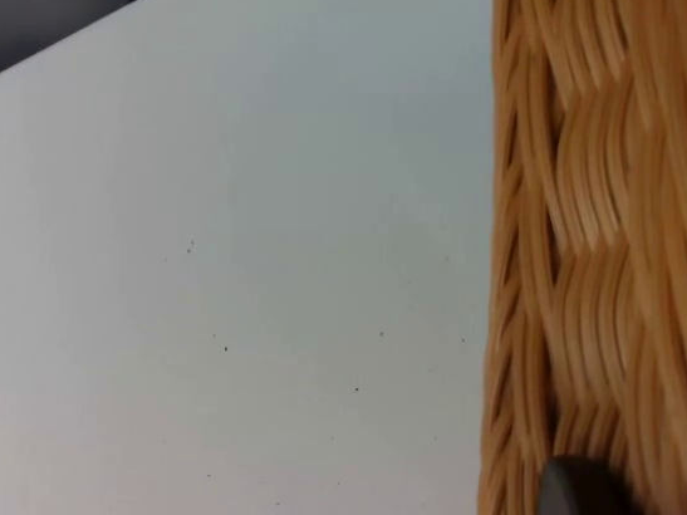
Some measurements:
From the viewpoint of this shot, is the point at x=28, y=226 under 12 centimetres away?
no
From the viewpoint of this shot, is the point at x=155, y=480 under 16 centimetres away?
no
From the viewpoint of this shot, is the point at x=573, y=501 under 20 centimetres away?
yes
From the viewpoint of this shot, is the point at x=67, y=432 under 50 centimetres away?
yes
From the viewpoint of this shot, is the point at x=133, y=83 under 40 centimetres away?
yes
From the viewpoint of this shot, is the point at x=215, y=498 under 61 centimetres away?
yes
